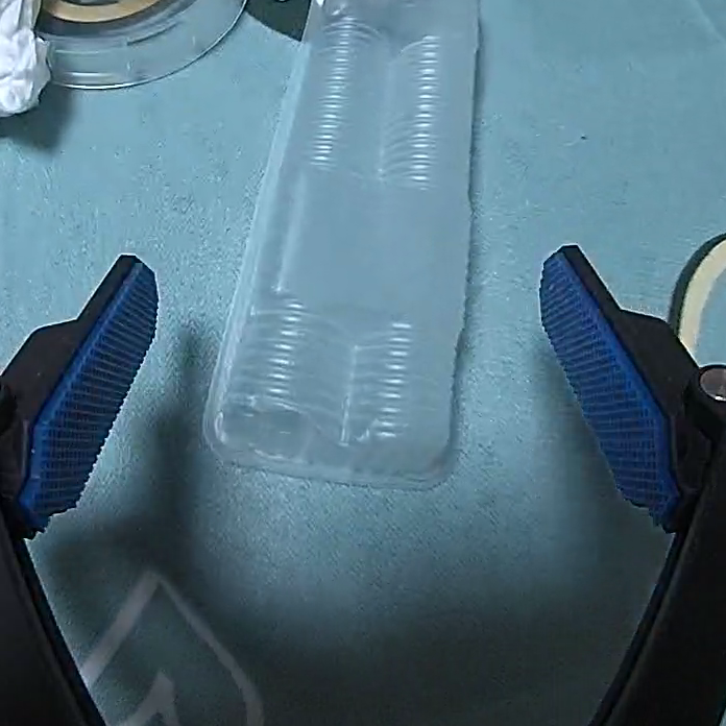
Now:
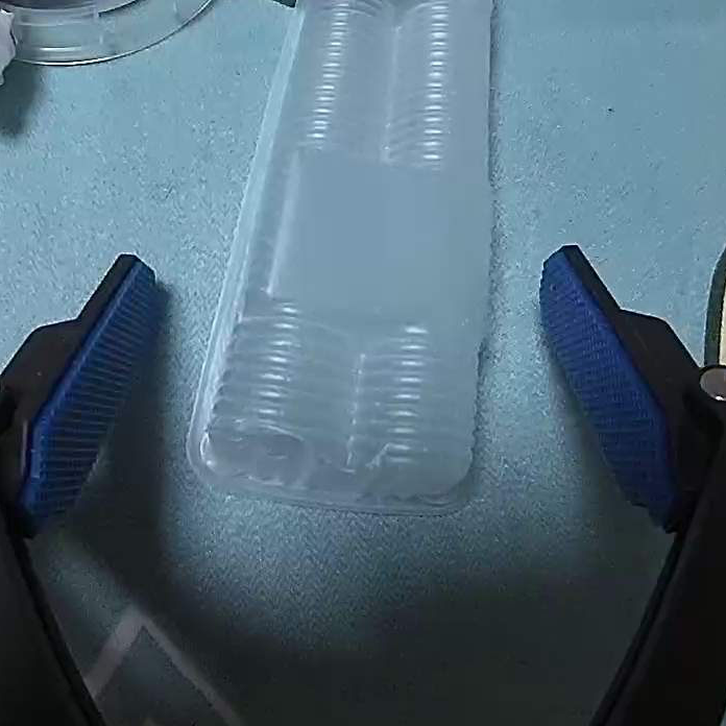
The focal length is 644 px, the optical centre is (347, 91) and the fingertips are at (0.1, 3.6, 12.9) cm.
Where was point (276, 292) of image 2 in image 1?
[284, 289]
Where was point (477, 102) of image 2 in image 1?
[461, 130]
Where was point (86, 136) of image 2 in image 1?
[114, 153]
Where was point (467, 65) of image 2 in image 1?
[454, 96]
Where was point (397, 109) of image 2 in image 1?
[391, 135]
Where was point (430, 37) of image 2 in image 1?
[421, 72]
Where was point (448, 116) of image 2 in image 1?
[434, 142]
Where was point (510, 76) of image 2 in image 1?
[493, 105]
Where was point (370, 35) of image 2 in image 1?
[368, 70]
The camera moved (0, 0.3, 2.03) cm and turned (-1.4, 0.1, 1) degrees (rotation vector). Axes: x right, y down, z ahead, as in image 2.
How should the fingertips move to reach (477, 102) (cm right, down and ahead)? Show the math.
Same point in image 1: (461, 130)
Lens distortion: small
Corrected for the turn = (461, 130) rotated by (1.4, -0.1, -1) degrees = (460, 112)
Parallax in x = 460 − 477 = -17 px
Pixels from centre = 460 − 347 = 113 px
Depth = (focal length × move right − pixels from centre × move ahead) ÷ parallax = (644 × 0 − 113 × 2.03) ÷ (-17) = (0 − 229.39) ÷ (-17) = -229.39 ÷ (-17) = 13.5 cm
Right of the camera = (x − centre x) × depth ÷ focal length = (477 − 347) × 13.5 ÷ 644 = 2.7 cm
Down from the camera = (y − centre y) × depth ÷ focal length = (102 − 91) × 13.5 ÷ 644 = 0.2 cm
Offset = (right, down, depth) − fingertips = (2.7, 0.2, 13.5) − (0.1, 3.6, 12.9) = (2.6, -3.4, 0.6) cm
If I closed now, would that point be between the fingertips? no
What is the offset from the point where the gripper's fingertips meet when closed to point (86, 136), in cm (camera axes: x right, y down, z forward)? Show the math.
Same point in image 1: (114, 153)
Lens distortion: too large to triangulate
Depth ≈ 14.2 cm
Right of the camera ≈ -6.1 cm
Down from the camera ≈ 1.0 cm
Offset = (right, down, depth) − fingertips = (-6.1, 1.0, 14.2) − (0.1, 3.6, 12.9) = (-6.2, -2.6, 1.3) cm
If I closed now, would that point be between the fingertips? no
